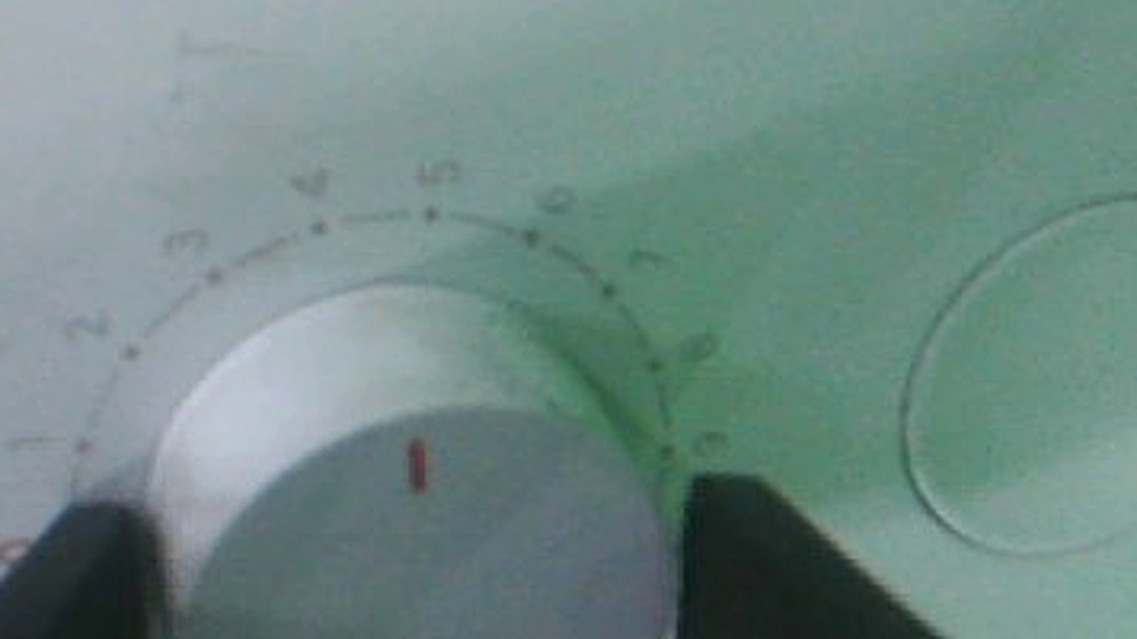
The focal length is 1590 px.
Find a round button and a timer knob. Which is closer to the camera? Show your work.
Round button: at (1087, 378), depth ~ 13.6 cm
Timer knob: at (397, 500), depth ~ 10.8 cm
Comparison: 10.8 < 13.6
Answer: timer knob
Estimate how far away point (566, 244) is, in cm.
12.0
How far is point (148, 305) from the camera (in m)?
0.12
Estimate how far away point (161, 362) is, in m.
0.12
